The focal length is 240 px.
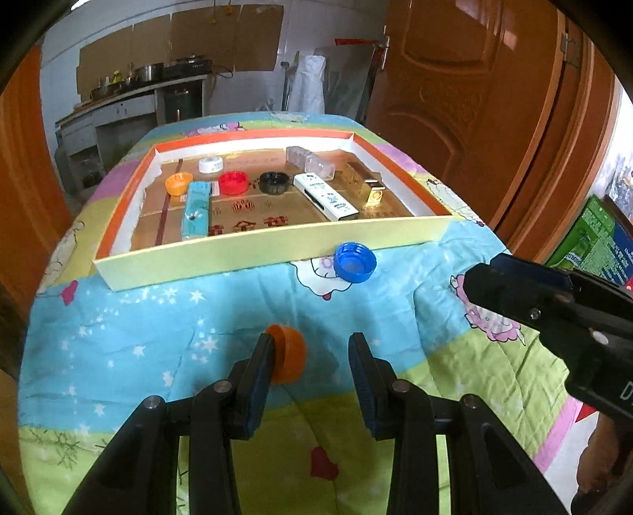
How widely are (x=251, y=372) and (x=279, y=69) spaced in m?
2.22

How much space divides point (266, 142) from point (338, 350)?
0.30 metres

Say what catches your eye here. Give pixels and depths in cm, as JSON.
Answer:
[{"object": "orange cap", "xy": [288, 352], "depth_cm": 11.4}]

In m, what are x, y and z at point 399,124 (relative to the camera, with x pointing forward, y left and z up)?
(0.769, -0.334, 0.593)

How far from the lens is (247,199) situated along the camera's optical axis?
217mm

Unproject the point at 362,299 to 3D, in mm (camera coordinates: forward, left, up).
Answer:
(163, -33, -16)

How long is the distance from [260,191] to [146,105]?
1.60 m

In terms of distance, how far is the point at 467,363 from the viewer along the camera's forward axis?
0.14m

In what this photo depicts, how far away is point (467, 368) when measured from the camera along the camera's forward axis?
13.5cm

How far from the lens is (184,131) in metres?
0.38

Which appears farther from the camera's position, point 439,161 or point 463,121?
point 439,161

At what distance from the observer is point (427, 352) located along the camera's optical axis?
14.1cm

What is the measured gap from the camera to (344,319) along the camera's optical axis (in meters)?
0.15

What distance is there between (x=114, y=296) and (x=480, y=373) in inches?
10.55

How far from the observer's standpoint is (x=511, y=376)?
131mm

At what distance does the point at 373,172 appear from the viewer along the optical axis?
0.973 feet

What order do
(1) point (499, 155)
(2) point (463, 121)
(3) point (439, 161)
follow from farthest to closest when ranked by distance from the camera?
(3) point (439, 161), (2) point (463, 121), (1) point (499, 155)

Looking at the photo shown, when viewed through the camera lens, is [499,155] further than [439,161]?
No
